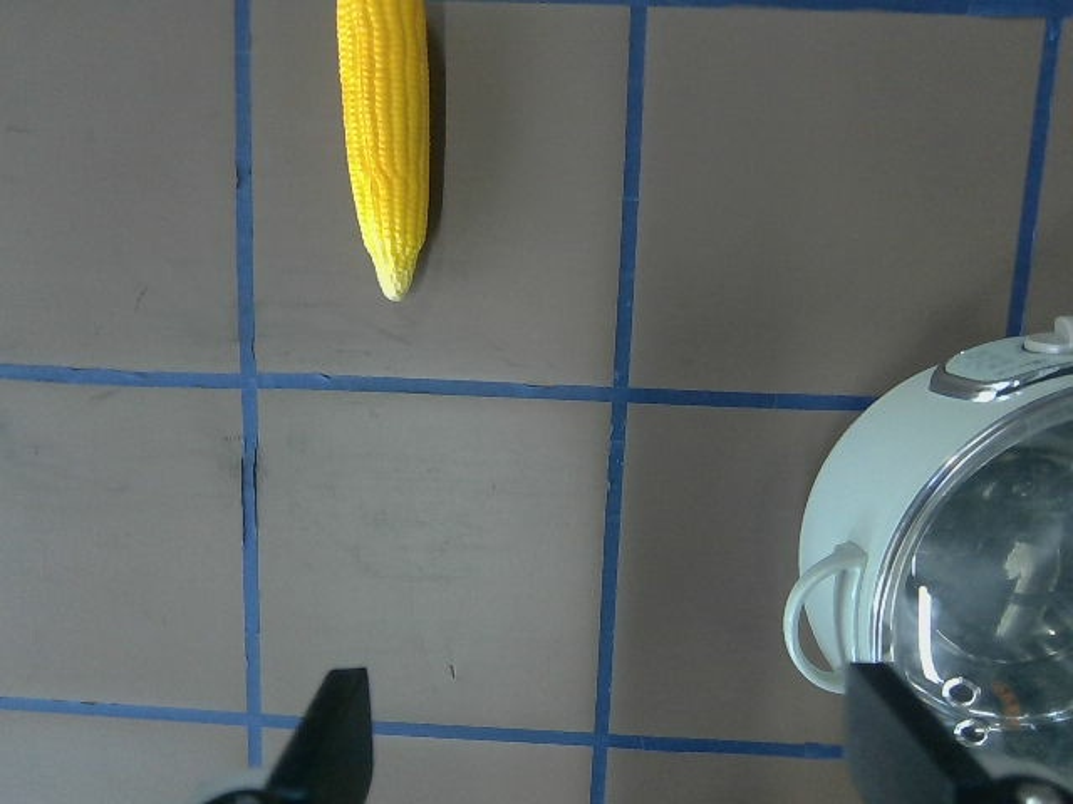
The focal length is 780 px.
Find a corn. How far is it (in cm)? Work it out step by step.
Pixel: (381, 32)
Edges: (348, 151), (428, 147)
Apparent span = sqrt((428 - 348)**2 + (151 - 147)**2) = 80 px
Real span ~ 4.6 cm
Distance = focal length * real span / apparent span = 780 * 4.6 / 80 = 44.8 cm
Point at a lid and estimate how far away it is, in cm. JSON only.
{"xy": [974, 620], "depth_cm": 43.8}
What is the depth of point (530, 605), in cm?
51.9
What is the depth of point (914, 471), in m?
0.386
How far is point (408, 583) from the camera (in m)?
0.521
